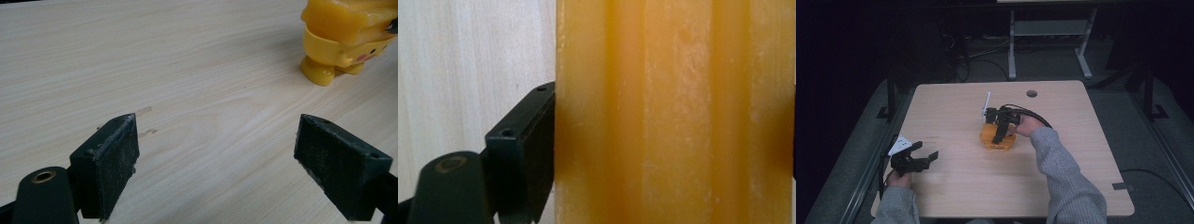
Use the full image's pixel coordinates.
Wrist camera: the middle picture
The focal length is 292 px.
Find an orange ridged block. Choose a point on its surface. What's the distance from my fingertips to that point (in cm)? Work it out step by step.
Where the fingertips would meet: pixel (664, 93), depth ≈ 11.2 cm
Orange ridged block: pixel (677, 50), depth ≈ 7.3 cm
Forward = object depth − fingertip depth = 7.3 − 11.2 = -3.9 cm
Right of the fingertips ≈ 0.0 cm
Down from the fingertips ≈ -1.3 cm
Total distance = √(forward² + right² + down²) = √((-3.9)² + 0.0² + (-1.3)²) = 4.1 cm
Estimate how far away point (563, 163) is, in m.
0.077
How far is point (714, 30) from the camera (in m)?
0.074
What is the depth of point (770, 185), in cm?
7.6
